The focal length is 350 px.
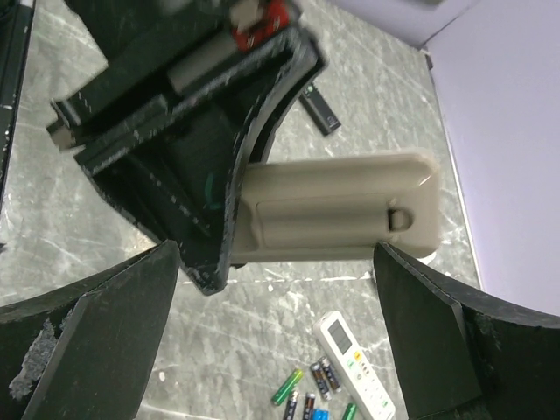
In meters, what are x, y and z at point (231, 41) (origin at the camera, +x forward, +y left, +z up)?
(0.115, 0.018, 0.056)

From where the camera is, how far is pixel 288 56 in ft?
0.359

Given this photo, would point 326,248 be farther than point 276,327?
No

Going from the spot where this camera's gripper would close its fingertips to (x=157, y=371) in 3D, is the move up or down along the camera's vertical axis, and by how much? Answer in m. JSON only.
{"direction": "down", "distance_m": 0.131}

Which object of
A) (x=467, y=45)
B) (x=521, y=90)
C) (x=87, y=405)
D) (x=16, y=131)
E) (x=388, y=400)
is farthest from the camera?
(x=467, y=45)

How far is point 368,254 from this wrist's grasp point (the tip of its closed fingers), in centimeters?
4.3

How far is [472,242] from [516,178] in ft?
0.468

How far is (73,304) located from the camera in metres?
0.082

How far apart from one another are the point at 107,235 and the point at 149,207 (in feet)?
0.665

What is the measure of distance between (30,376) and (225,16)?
104 millimetres

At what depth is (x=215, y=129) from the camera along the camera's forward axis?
0.133 meters

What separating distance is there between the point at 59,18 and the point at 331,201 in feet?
1.256

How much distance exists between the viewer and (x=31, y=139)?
31.0cm

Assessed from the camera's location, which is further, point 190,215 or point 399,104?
point 399,104

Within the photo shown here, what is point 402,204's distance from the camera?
0.139 m

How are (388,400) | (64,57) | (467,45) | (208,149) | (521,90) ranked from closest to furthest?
(208,149) < (64,57) < (388,400) < (521,90) < (467,45)

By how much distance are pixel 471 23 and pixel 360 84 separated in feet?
1.107

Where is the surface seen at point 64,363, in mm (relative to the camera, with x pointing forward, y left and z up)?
(76, 49, -35)

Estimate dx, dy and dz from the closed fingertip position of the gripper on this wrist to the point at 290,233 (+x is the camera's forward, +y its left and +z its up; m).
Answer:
(0.005, -0.007, 0.007)

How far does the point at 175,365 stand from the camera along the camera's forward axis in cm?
32.2

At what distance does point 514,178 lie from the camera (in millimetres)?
639

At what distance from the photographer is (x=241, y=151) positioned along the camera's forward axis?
128 mm

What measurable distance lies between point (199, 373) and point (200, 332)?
0.122 ft

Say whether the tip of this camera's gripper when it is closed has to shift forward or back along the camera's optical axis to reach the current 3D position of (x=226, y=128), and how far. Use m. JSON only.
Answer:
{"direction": "back", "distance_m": 0.019}

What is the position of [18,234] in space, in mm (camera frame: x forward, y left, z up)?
(285, 224, -23)

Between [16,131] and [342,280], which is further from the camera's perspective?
[342,280]

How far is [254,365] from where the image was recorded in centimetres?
36.3
